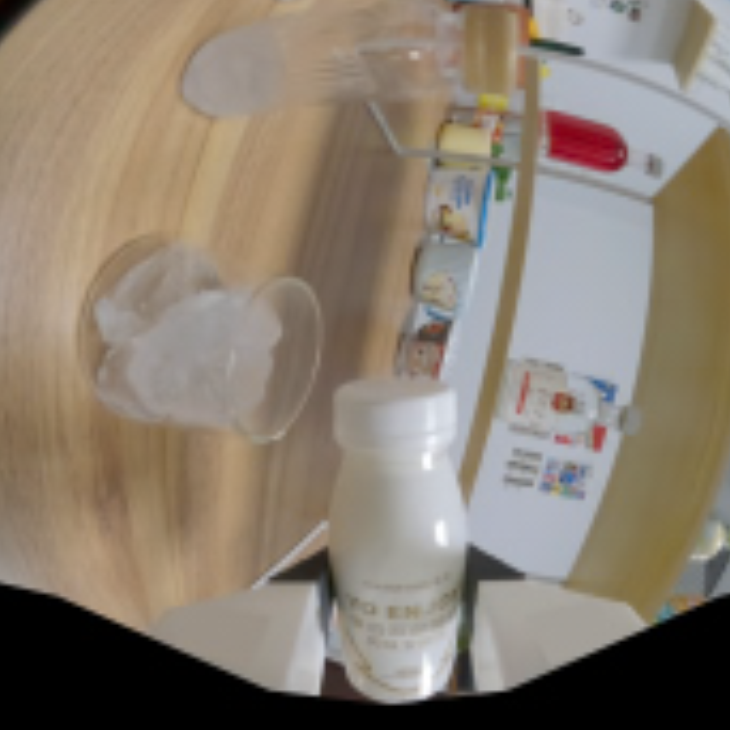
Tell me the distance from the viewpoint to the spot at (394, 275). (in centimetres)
That's 51.0 cm.
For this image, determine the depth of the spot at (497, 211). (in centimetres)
That's 187.8 cm.
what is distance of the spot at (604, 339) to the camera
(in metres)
1.714 m.
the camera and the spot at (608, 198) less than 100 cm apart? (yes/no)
No
